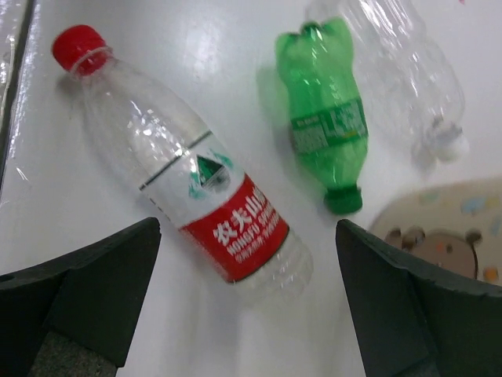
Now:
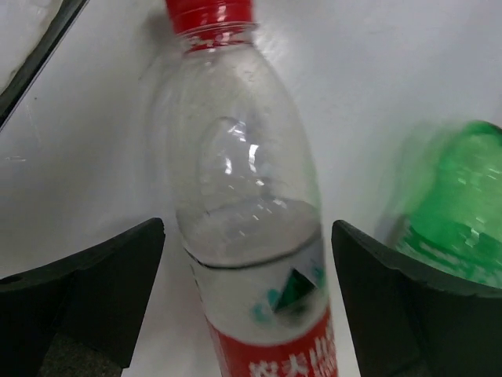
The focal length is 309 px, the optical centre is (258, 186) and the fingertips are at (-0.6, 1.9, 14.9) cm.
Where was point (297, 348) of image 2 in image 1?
[234, 205]
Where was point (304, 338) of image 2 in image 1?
[235, 198]
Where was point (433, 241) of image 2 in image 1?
[302, 116]
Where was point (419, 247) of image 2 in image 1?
[297, 125]
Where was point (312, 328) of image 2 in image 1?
[238, 190]
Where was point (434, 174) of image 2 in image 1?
[284, 82]
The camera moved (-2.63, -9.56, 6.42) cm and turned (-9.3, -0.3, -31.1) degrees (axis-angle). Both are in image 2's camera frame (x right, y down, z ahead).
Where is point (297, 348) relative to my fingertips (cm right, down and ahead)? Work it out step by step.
Match in image 1: (234, 205)
Lens distortion: small
With the camera's turn undone = (234, 205) rotated by (9.3, 0.3, 31.1) degrees = (242, 142)
Disparity in y = 142 - 348 = -206 px
Pixels from centre = 142 - 186 = -44 px
Depth = (focal length * move down - pixels from centre * move ahead) / disparity = (309 * (-9.56) - (-44) * 6.42) / (-206) = (-2954.04 - (-282.48)) / (-206) = -2671.56 / (-206) = 13.0 cm
Right of the camera = (x - centre x) * depth / focal length = (297 - 258) * 13.0 / 309 = 1.6 cm
Down from the camera = (y - centre y) * depth / focal length = (348 - 186) * 13.0 / 309 = 6.8 cm
Offset = (right, down, depth) - fingertips = (1.6, 6.8, 13.0) - (-0.6, 1.9, 14.9) = (2.2, 4.9, -1.9) cm
Between the fingers? no
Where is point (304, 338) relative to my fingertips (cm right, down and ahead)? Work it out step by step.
Match in image 1: (235, 198)
Lens distortion: small
With the camera's turn undone = (235, 198) rotated by (9.3, 0.3, 31.1) degrees = (247, 137)
Disparity in y = 137 - 338 = -201 px
Pixels from centre = 137 - 186 = -49 px
Depth = (focal length * move down - pixels from centre * move ahead) / disparity = (309 * (-9.56) - (-49) * 6.42) / (-201) = (-2954.04 - (-314.58)) / (-201) = -2639.46 / (-201) = 13.1 cm
Right of the camera = (x - centre x) * depth / focal length = (304 - 258) * 13.1 / 309 = 2.0 cm
Down from the camera = (y - centre y) * depth / focal length = (338 - 186) * 13.1 / 309 = 6.4 cm
Offset = (right, down, depth) - fingertips = (2.0, 6.4, 13.1) - (-0.6, 1.9, 14.9) = (2.6, 4.5, -1.8) cm
Between the fingers? maybe
